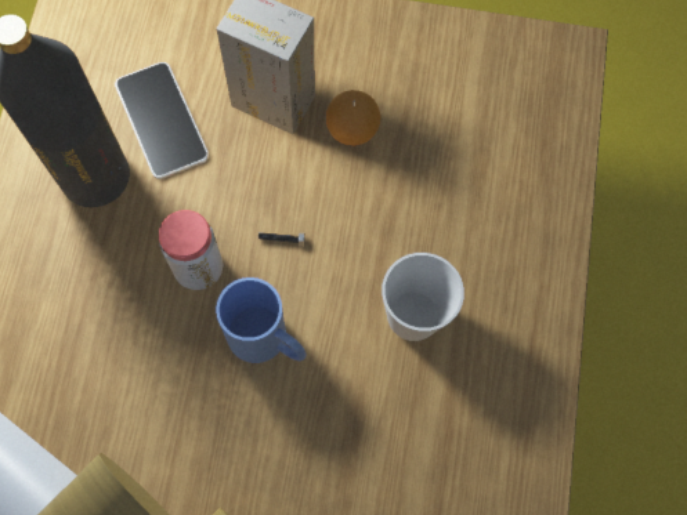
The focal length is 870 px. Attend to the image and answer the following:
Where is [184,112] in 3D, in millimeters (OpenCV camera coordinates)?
(-201, -183, 1093)

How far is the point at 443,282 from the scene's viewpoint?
3.191 ft

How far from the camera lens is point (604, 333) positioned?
1.647 metres

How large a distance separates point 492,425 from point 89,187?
540 millimetres

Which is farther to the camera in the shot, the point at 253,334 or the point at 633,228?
the point at 633,228

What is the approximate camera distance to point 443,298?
99.2cm

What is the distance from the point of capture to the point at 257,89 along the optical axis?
1027 millimetres

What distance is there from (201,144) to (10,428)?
0.723 m

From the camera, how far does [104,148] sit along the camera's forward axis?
96.1cm

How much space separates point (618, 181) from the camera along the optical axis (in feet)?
5.749

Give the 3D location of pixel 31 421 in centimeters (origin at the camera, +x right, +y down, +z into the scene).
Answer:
(-35.4, 18.6, 96.8)

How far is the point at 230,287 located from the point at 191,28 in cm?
41.3

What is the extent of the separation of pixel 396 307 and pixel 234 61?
34.0 cm

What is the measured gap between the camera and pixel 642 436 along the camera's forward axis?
5.197 feet

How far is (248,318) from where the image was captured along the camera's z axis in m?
1.011
